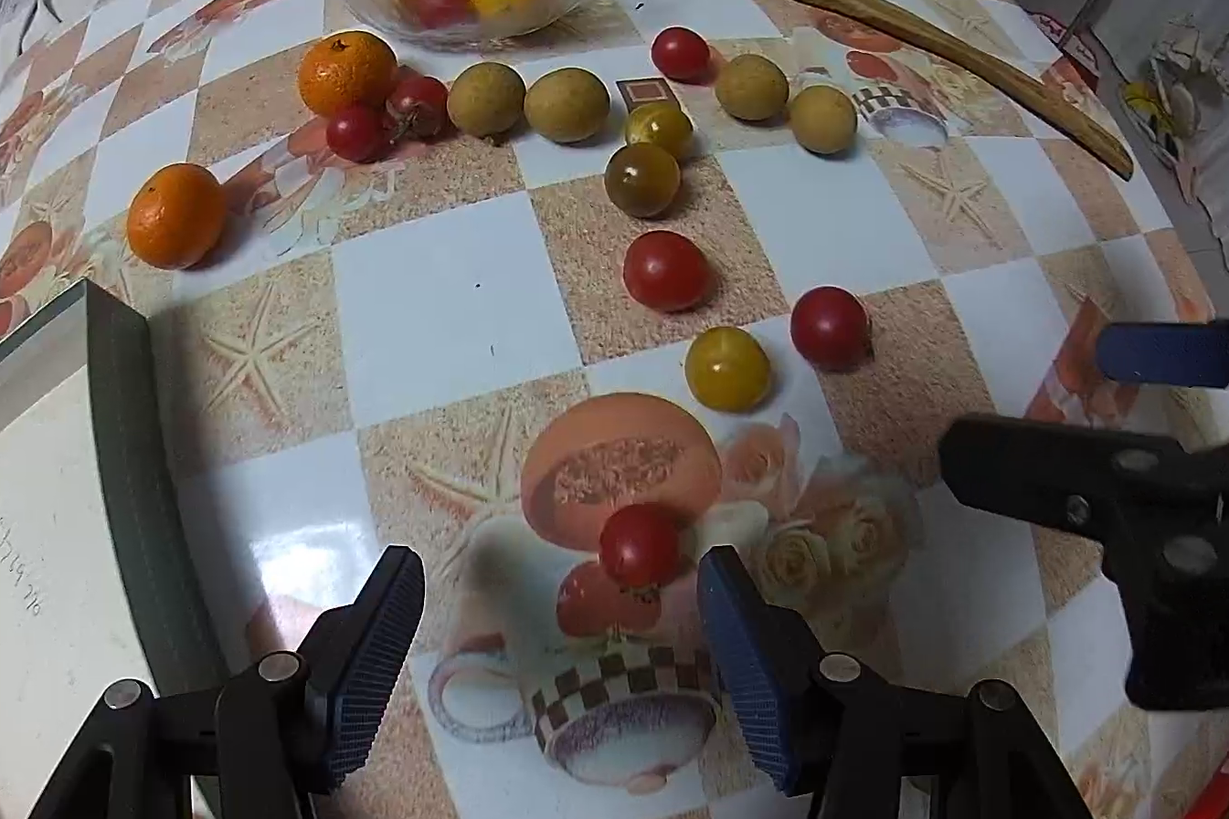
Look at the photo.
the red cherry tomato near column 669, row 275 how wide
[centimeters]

2.4

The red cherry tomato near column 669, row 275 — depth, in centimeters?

14.3

